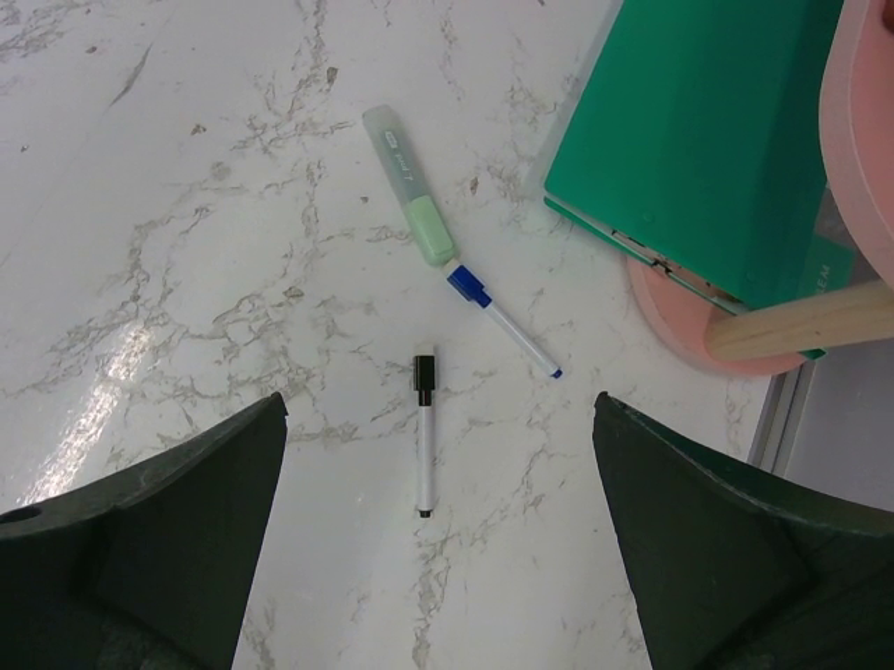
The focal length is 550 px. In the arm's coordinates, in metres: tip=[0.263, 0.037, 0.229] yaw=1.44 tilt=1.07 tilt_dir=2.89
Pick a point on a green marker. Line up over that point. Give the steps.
Green marker: at (433, 237)
Where the gripper would land: (370, 430)
Offset right in the image ≈ 0.039 m
Offset up in the image ≈ 0.129 m
Image right, in the arm's axes = (cos(yaw), sin(yaw)) = (cos(1.44), sin(1.44)) = (0.130, 0.991)
Image up, in the arm's axes = (-sin(yaw), cos(yaw)) = (-0.991, 0.130)
Move = offset right · image right + offset up · image up = 0.039 · (0.130, 0.991) + 0.129 · (-0.991, 0.130) = (-0.123, 0.055) m
Target = tip + move = (0.263, 0.037) + (-0.123, 0.055) = (0.140, 0.092) m
Length of the move = √((-0.123)² + 0.055²) = 0.135 m
Lined up before moving (within 0.02 m)? 0.135 ≥ 0.02, so no
